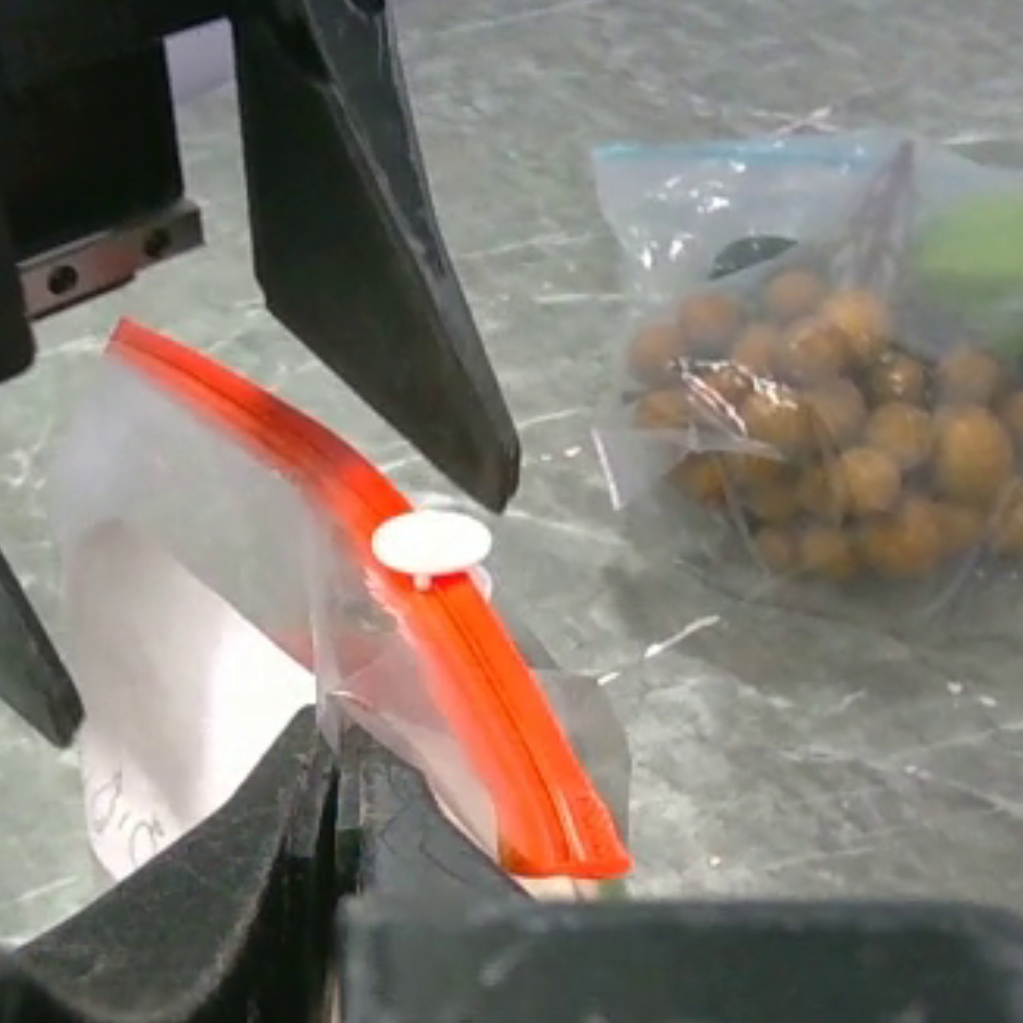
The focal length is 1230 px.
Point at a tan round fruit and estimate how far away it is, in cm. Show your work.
Position in the image: (974, 448)
Edges: (976, 408), (976, 505)
Apparent size = 505 − 408 = 97 px
Real size ≈ 3.1 cm
Depth = focal length × real size ÷ apparent size = 1230 × 3.1 ÷ 97 = 39.3 cm
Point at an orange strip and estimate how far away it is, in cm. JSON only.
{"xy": [555, 833], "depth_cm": 12.3}
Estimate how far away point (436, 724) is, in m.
0.137
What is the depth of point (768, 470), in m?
0.399
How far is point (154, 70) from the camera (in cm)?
20.5
